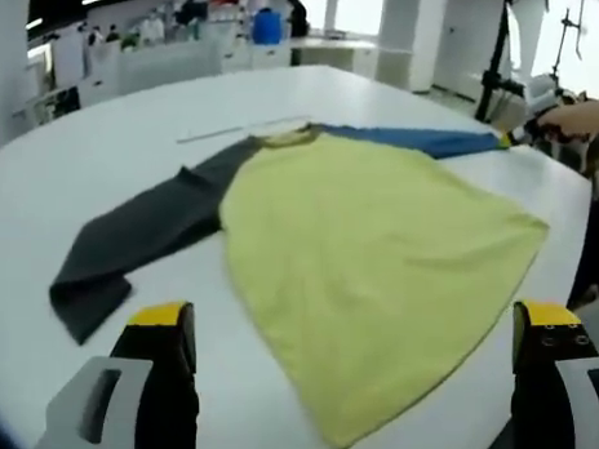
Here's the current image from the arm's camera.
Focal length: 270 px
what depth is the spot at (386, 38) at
Close to 3652 millimetres.

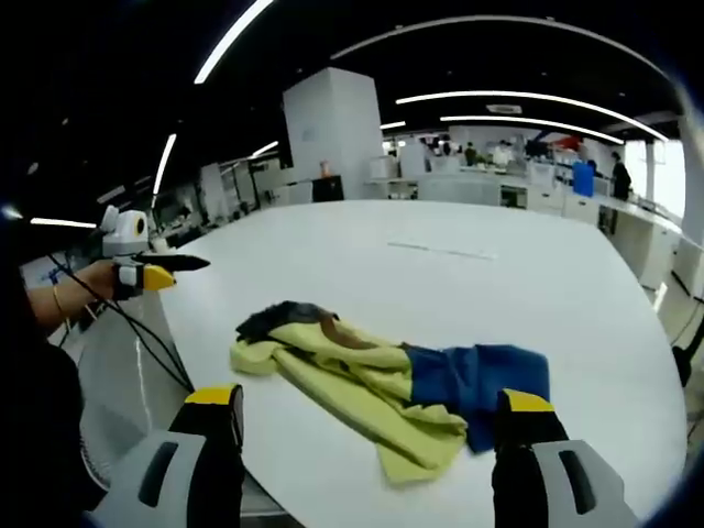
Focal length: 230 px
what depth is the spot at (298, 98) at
Close to 2502 millimetres.

